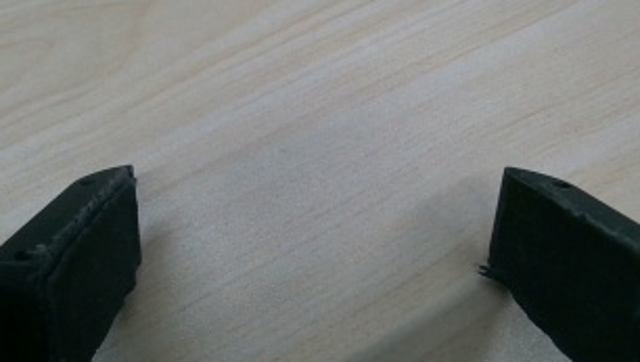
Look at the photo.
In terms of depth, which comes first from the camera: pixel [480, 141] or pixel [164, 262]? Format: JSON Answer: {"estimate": "pixel [164, 262]"}
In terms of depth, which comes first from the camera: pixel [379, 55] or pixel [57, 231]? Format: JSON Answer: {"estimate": "pixel [57, 231]"}
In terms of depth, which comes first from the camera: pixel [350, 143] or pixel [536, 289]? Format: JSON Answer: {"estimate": "pixel [536, 289]"}
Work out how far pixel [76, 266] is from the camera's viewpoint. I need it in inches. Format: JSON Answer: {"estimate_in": 2.6}
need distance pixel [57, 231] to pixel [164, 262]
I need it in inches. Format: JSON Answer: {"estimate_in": 1.8}
